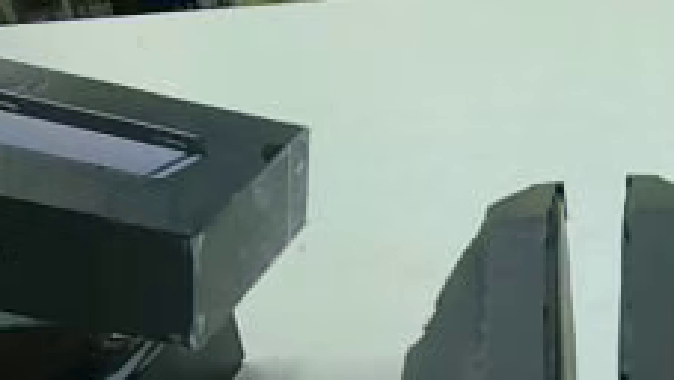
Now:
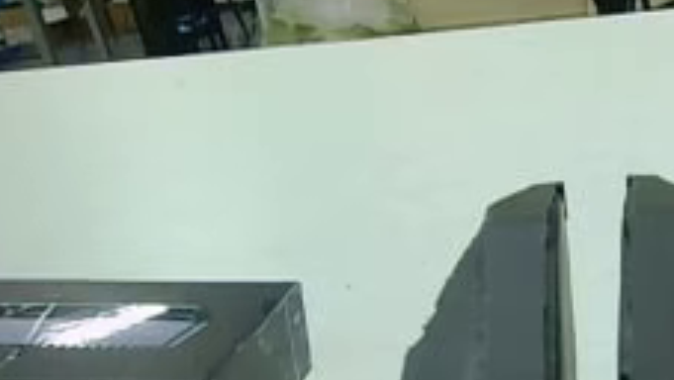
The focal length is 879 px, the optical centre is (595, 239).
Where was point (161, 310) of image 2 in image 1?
moved
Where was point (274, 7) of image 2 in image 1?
out of view
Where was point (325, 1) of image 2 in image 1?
out of view
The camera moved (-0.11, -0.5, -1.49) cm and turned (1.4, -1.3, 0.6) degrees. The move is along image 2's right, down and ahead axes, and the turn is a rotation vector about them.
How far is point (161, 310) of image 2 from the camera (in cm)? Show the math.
In image 1: it moved, so can't triangulate
Estimated depth: about 21.6 cm
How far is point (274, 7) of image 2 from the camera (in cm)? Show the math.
In image 1: out of view, so can't triangulate
Estimated depth: about 246.6 cm
